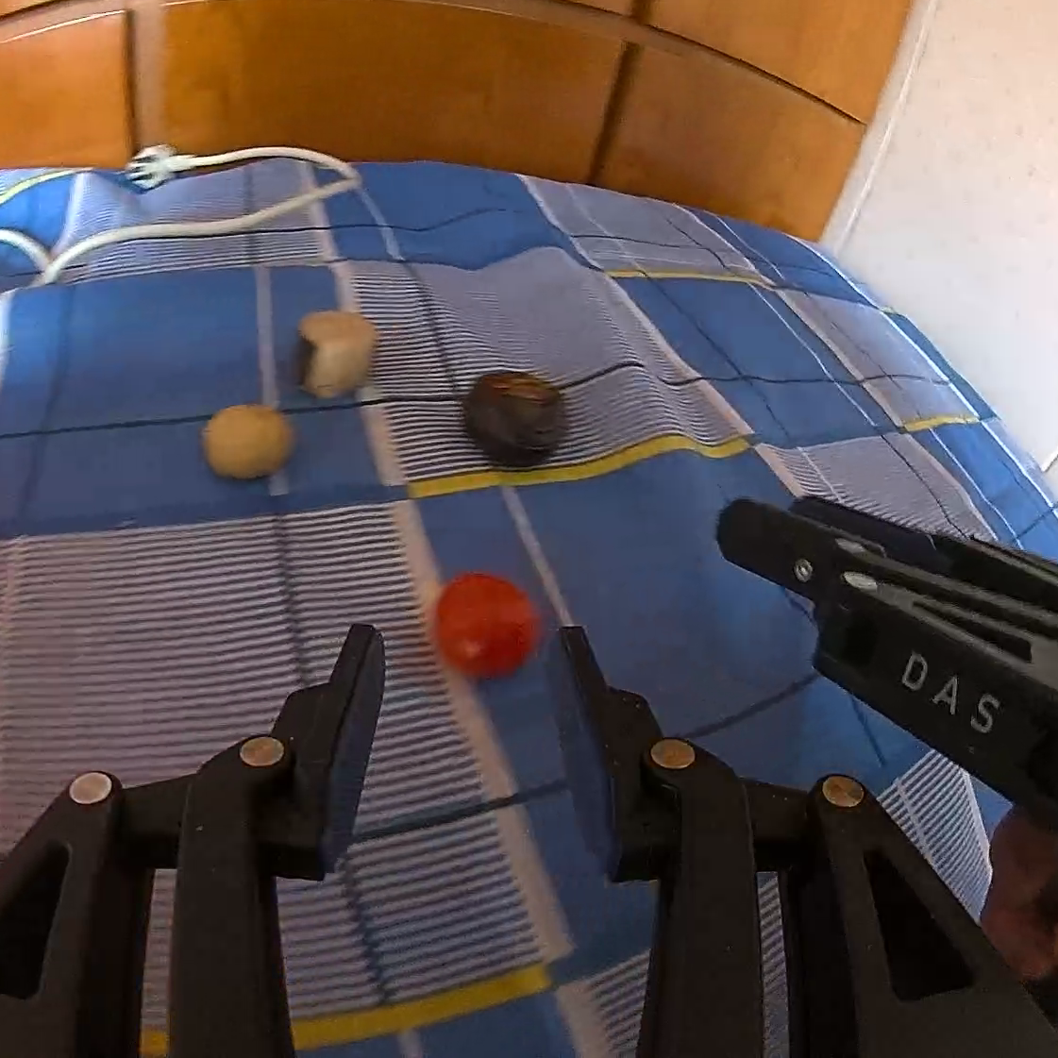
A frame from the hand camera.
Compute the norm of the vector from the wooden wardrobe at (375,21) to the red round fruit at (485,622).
About 0.415 m.

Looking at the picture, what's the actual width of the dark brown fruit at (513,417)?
Just about 0.040 m.

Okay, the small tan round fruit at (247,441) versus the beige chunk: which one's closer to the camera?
It's the small tan round fruit.

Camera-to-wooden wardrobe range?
0.315 m from the camera.

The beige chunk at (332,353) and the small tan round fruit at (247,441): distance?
Estimated: 0.053 m.

